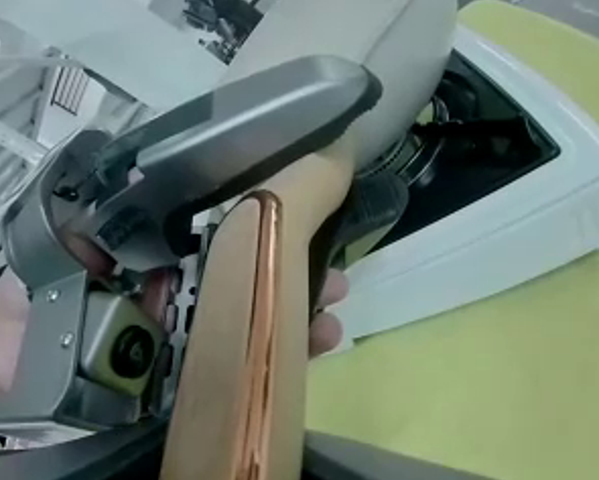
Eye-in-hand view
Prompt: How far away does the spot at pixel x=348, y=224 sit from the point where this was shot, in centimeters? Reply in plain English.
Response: The camera sees the spot at pixel x=348, y=224 at a depth of 13.6 cm.

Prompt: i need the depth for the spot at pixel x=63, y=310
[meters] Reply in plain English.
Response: The distance from the camera to the spot at pixel x=63, y=310 is 0.092 m.

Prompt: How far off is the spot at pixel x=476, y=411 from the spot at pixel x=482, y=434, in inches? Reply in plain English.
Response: From the spot at pixel x=482, y=434 to the spot at pixel x=476, y=411 it is 0.6 in.

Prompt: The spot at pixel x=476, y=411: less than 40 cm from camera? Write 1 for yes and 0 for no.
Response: 1

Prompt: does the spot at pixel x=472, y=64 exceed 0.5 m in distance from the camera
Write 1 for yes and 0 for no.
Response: 0

